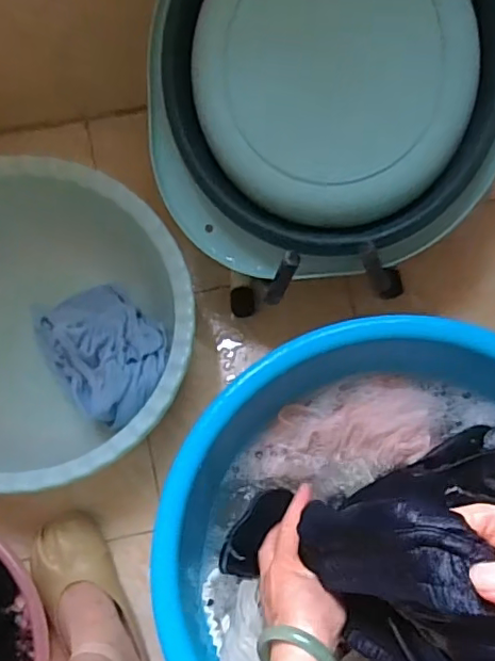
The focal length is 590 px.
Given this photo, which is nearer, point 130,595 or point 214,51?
point 214,51

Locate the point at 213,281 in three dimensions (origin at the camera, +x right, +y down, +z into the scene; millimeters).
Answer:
(-42, -56, 828)

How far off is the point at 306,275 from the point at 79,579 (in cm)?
43.3

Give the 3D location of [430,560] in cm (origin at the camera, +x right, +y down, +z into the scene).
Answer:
(8.3, 10.3, 24.7)

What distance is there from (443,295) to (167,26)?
43.2cm

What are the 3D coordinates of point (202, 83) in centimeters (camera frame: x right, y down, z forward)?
(-3.9, -23.0, 64.5)

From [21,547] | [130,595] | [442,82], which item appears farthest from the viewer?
[21,547]

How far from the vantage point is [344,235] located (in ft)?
2.131

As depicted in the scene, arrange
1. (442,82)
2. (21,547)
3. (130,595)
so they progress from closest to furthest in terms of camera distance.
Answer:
(442,82) < (130,595) < (21,547)

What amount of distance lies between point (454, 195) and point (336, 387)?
0.235m

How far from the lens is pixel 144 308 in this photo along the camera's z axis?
2.753ft

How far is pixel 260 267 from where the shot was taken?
2.290ft

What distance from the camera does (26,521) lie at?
79.2 centimetres

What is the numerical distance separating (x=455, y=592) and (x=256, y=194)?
501 mm

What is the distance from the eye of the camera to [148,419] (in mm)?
655

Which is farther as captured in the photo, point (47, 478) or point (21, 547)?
point (21, 547)

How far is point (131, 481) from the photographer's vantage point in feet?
2.458

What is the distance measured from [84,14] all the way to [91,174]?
210 mm

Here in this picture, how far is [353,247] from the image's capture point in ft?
2.016

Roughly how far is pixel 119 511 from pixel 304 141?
1.566 feet

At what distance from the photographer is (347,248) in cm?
61.8

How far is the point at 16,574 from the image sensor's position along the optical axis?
0.607m
